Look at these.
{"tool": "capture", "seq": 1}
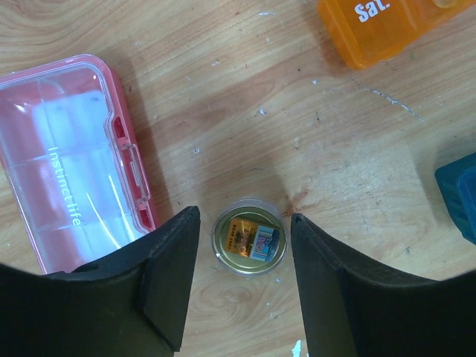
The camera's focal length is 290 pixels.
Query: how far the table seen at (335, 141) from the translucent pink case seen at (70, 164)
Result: approx 0.139 m
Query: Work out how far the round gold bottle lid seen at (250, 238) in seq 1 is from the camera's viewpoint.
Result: The depth is 0.144 m.
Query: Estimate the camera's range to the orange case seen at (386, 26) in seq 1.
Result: Looks like 0.115 m.
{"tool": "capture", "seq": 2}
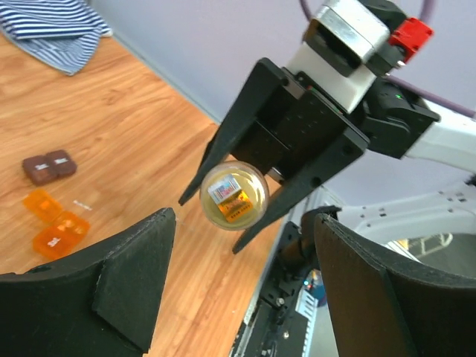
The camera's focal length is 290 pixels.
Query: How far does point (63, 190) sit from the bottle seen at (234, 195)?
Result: Straight line: 0.346 m.
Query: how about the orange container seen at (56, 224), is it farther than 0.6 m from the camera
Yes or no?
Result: no
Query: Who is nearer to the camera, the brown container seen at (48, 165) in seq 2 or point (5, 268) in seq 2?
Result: Point (5, 268) in seq 2.
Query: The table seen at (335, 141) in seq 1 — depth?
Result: Around 0.147 m.
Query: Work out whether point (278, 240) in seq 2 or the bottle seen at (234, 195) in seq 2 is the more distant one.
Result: Point (278, 240) in seq 2 is further.
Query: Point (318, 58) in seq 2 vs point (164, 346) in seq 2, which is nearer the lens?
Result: It looks like point (318, 58) in seq 2 is nearer.
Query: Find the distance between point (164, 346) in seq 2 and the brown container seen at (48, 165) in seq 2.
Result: They're about 0.288 m apart.
